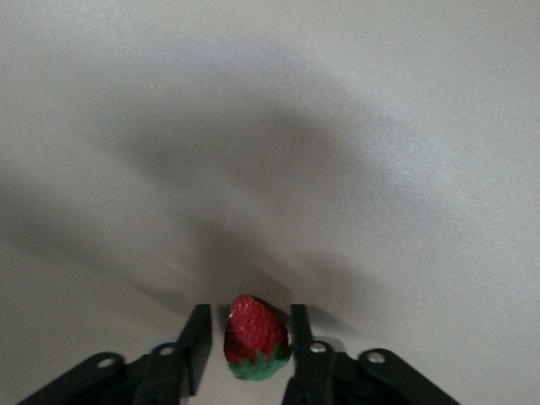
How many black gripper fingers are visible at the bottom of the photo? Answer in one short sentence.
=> There are two black gripper fingers.
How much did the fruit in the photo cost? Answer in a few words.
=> Can't tell from the photo.
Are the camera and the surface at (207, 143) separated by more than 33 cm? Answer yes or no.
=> no
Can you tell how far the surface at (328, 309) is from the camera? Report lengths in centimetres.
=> approx. 15.5 cm
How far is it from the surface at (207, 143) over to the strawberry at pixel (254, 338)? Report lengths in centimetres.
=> approx. 8.7 cm
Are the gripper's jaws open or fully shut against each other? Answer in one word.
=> Open
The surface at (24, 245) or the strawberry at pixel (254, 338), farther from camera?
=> the surface at (24, 245)
